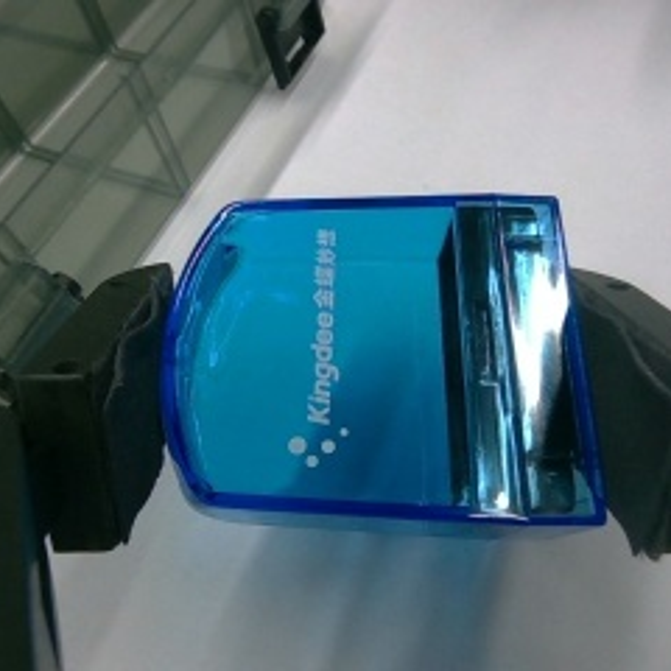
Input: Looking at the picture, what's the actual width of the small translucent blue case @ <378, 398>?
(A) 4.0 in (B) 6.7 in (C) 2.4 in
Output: C
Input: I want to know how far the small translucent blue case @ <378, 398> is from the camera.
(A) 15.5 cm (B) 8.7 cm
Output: B
